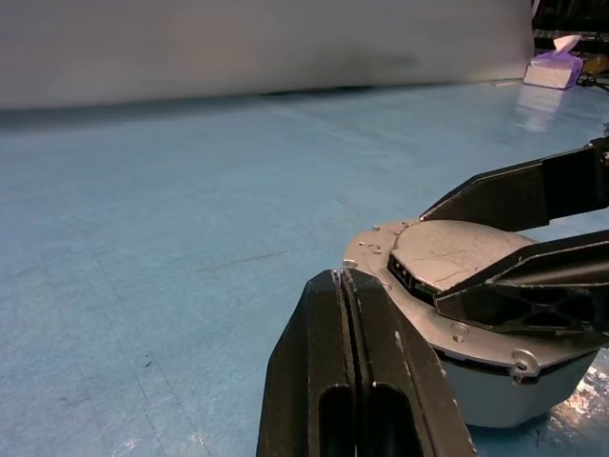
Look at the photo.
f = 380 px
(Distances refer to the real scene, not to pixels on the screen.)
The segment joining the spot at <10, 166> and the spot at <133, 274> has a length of 19.7cm.
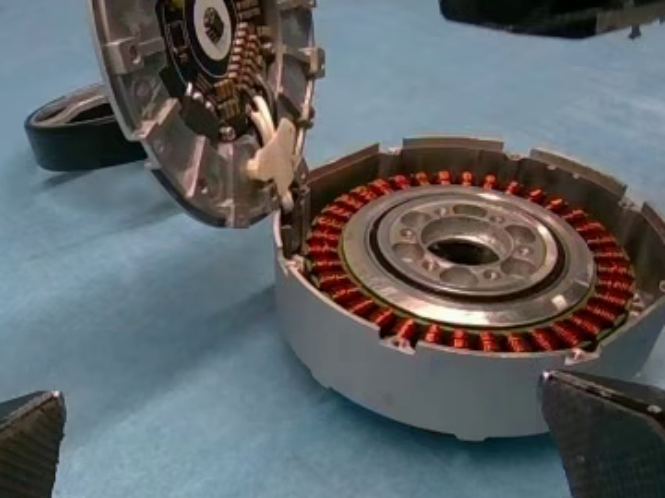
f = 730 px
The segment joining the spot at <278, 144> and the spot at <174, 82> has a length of 3.9cm.
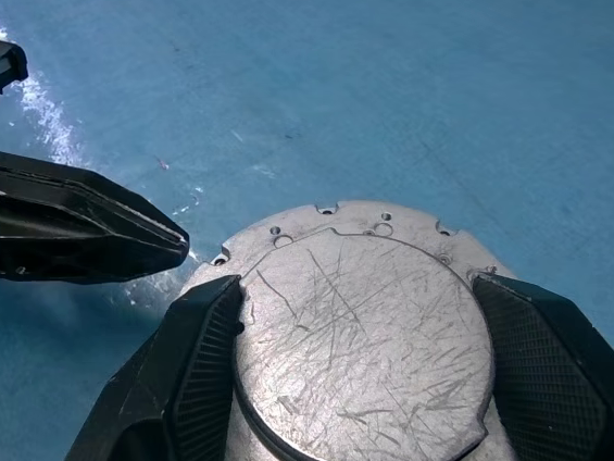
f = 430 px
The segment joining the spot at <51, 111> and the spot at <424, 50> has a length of 18.5cm.
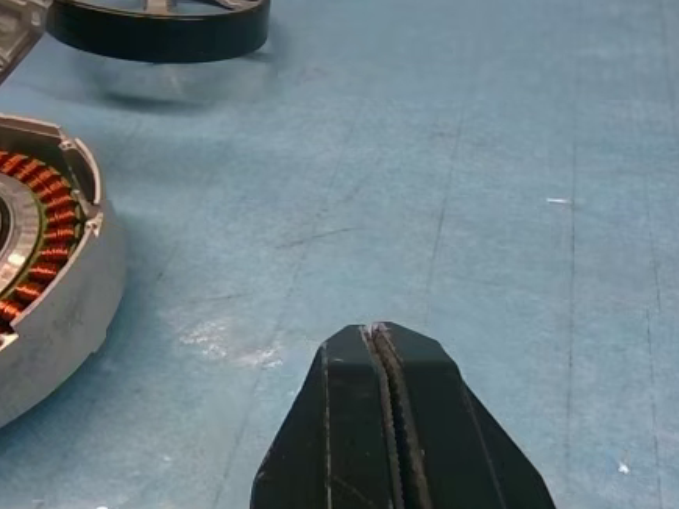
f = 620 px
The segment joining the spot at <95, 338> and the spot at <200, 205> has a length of 6.3cm.
